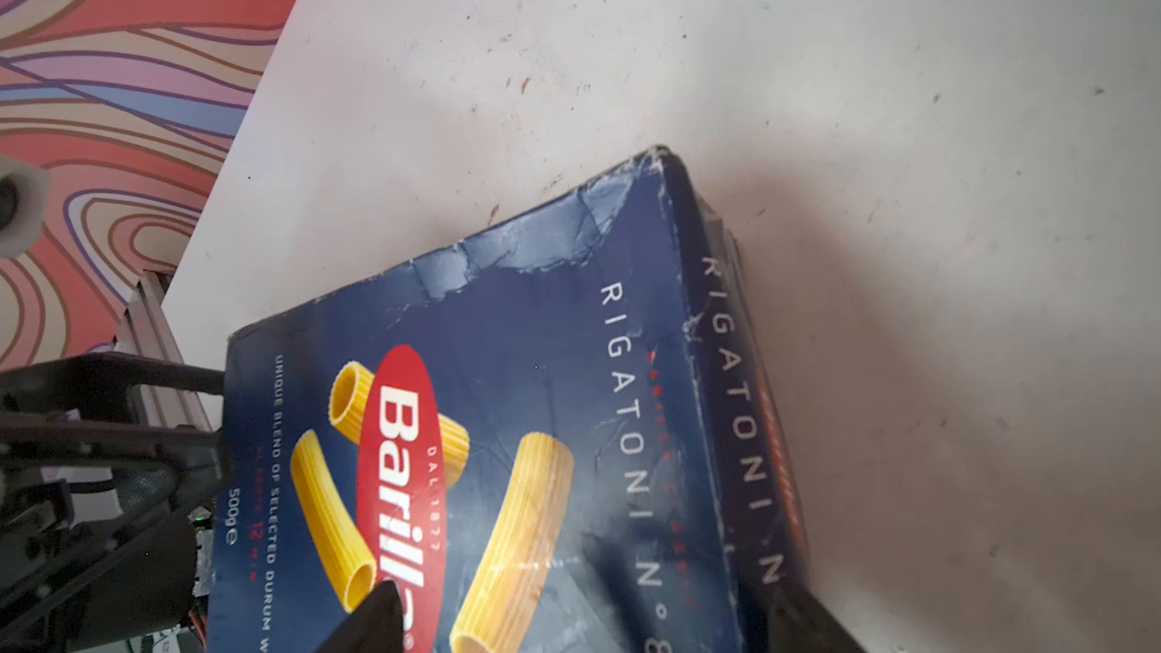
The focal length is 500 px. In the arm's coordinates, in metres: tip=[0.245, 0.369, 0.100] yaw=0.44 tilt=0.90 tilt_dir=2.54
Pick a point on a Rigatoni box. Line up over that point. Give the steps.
Rigatoni box: pixel (503, 429)
Going straight down, the gripper lands at: (617, 589)
Gap right in the picture ≈ -0.032 m
Gap up in the picture ≈ 0.034 m
Picture right, in the arm's axes = (cos(yaw), sin(yaw)) = (cos(0.44), sin(0.44)) = (0.905, 0.426)
Picture up, in the arm's axes = (-sin(yaw), cos(yaw)) = (-0.426, 0.905)
Move = gap right · picture right + gap up · picture up = -0.032 · (0.905, 0.426) + 0.034 · (-0.426, 0.905) = (-0.043, 0.017) m
New position = tip + move = (0.245, 0.369) + (-0.043, 0.017) = (0.202, 0.386) m
Length of the move = √((-0.043)² + 0.017²) = 0.046 m
Already lined up (within 0.02 m)? 0.046 ≥ 0.02, so no
